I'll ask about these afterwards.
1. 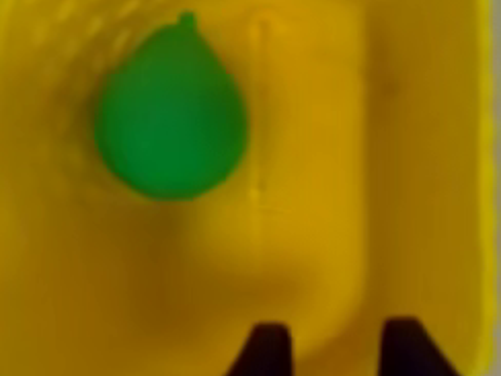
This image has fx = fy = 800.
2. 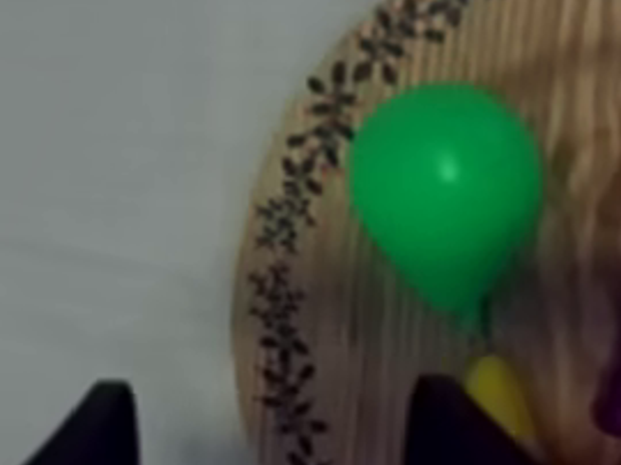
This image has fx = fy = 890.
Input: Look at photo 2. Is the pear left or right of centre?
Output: Right.
